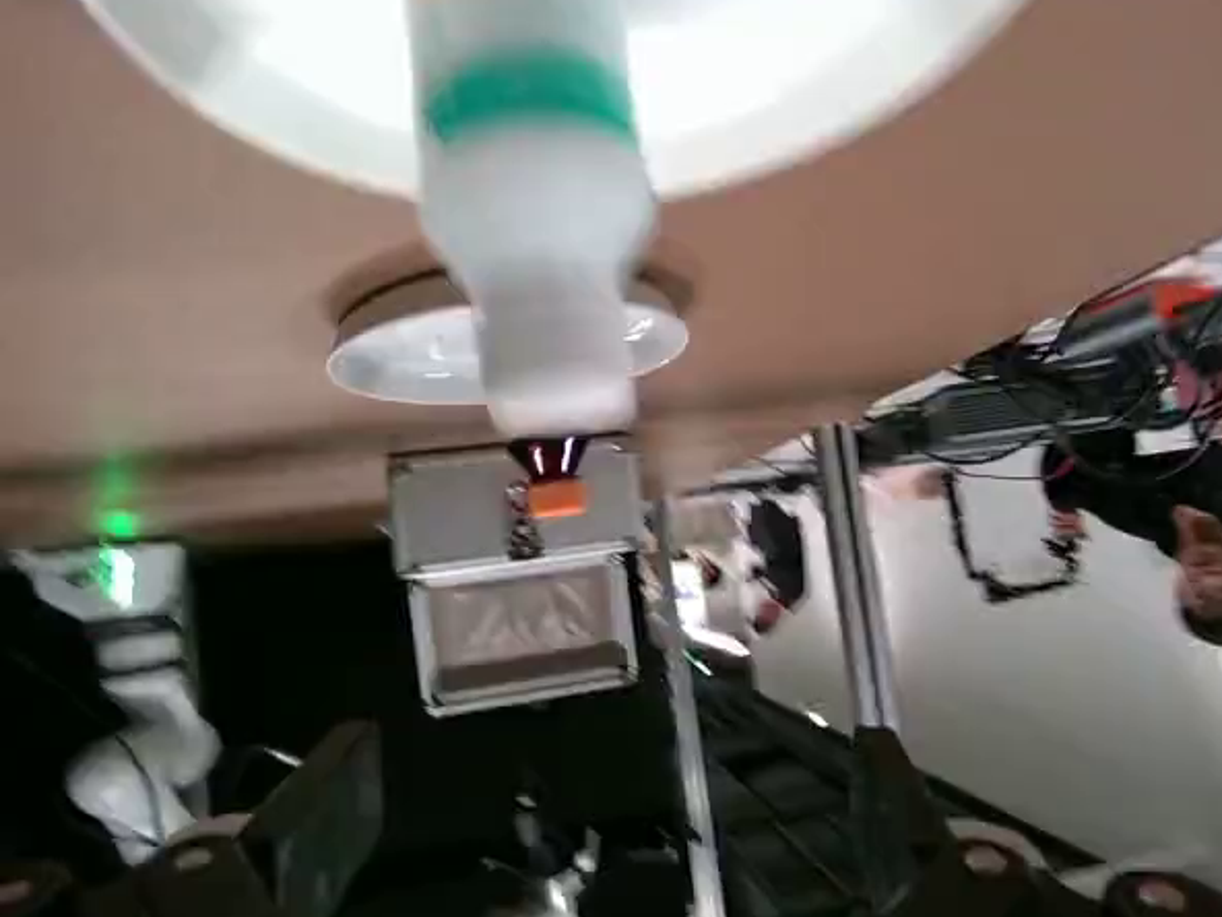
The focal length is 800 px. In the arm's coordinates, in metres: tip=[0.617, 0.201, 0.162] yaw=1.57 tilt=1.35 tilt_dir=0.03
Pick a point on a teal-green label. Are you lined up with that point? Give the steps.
Teal-green label: at (529, 83)
Going straight down, the gripper lands at: (576, 430)
Gap right in the image ≈ 0.003 m
Gap up in the image ≈ 0.025 m
Image right, in the arm's axes = (cos(yaw), sin(yaw)) = (cos(1.57), sin(1.57)) = (0.001, 1.000)
Image up, in the arm's axes = (-sin(yaw), cos(yaw)) = (-1.000, 0.001)
Move = gap right × image right + gap up × image up = 0.003 × (0.001, 1.000) + 0.025 × (-1.000, 0.001) = (-0.025, 0.003) m
Goal = tip + move = (0.617, 0.201) + (-0.025, 0.003) = (0.592, 0.204) m
Distance to move = √((-0.025)² + 0.003²) = 0.025 m
Lined up (within 0.02 m)? 0.025 ≥ 0.02, so no
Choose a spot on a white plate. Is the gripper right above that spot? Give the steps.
White plate: at (764, 69)
Going straight down, the gripper lands at: (576, 430)
Gap right in the image ≈ 0.058 m
Gap up in the image ≈ -0.034 m, ignoring height (the point only appears above the landing spot because of the viewpoint)
Image right, in the arm's axes = (cos(yaw), sin(yaw)) = (cos(1.57), sin(1.57)) = (0.001, 1.000)
Image up, in the arm's axes = (-sin(yaw), cos(yaw)) = (-1.000, 0.001)
Move = gap right × image right + gap up × image up = 0.058 × (0.001, 1.000) + (-0.034) × (-1.000, 0.001) = (0.034, 0.058) m
Goal = tip + move = (0.617, 0.201) + (0.034, 0.058) = (0.651, 0.259) m
Distance to move = √(0.034² + 0.058²) = 0.067 m
Lined up (within 0.02 m)? 0.067 ≥ 0.02, so no
